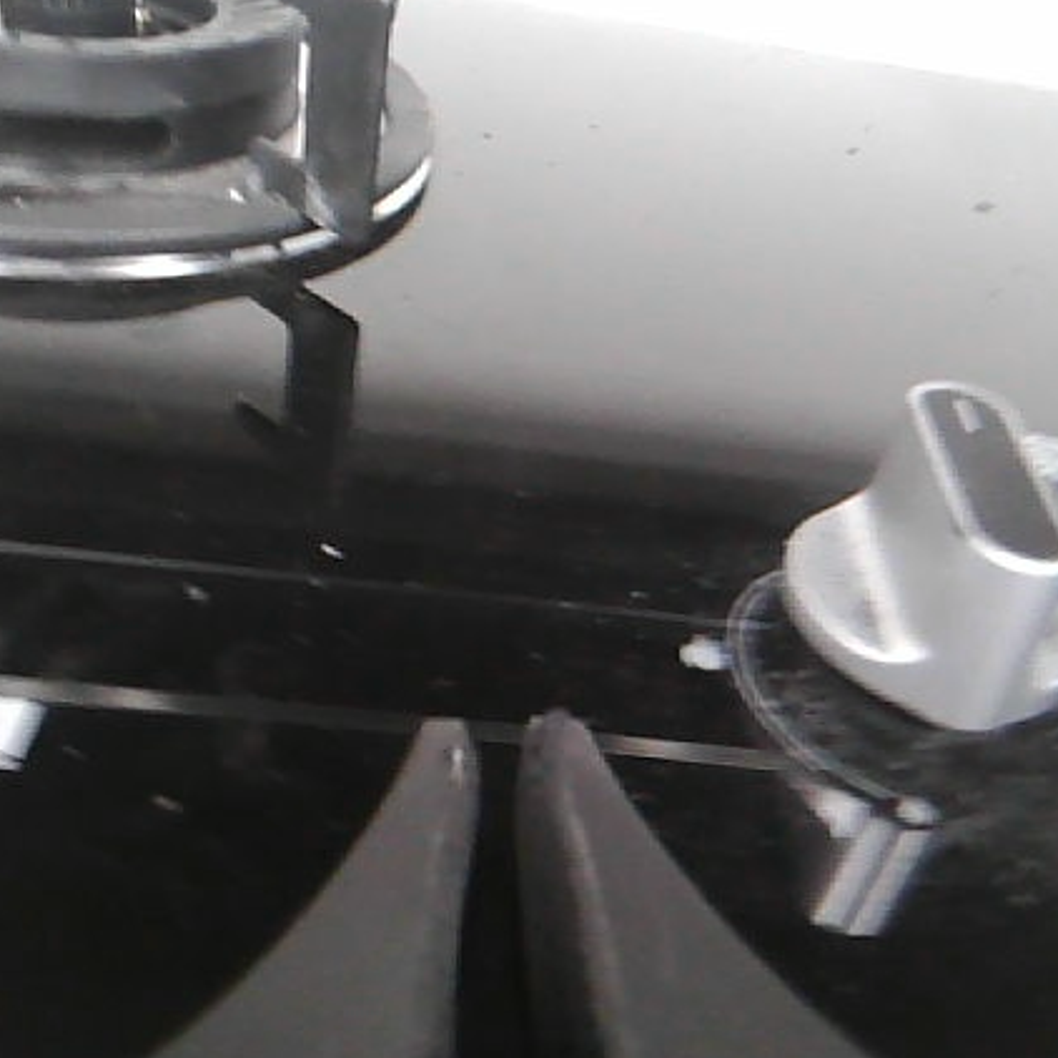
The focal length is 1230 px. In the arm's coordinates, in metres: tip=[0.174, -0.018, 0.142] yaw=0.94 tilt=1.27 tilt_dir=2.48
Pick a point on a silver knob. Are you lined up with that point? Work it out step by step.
Silver knob: pixel (943, 565)
Where the gripper would land if it went straight down: (452, 1017)
Error right in the picture ≈ 0.060 m
Error up in the picture ≈ 0.049 m
Picture right, in the arm's axes = (cos(yaw), sin(yaw)) = (cos(0.94), sin(0.94)) = (0.590, 0.808)
Picture up, in the arm's axes = (-sin(yaw), cos(yaw)) = (-0.808, 0.590)
Move = error right × picture right + error up × picture up = 0.060 × (0.590, 0.808) + 0.049 × (-0.808, 0.590) = (-0.004, 0.077) m
Target = tip + move = (0.174, -0.018) + (-0.004, 0.077) = (0.170, 0.059) m
Distance to move = √((-0.004)² + 0.077²) = 0.077 m
Lined up (within 0.02 m)? 0.077 ≥ 0.02, so no
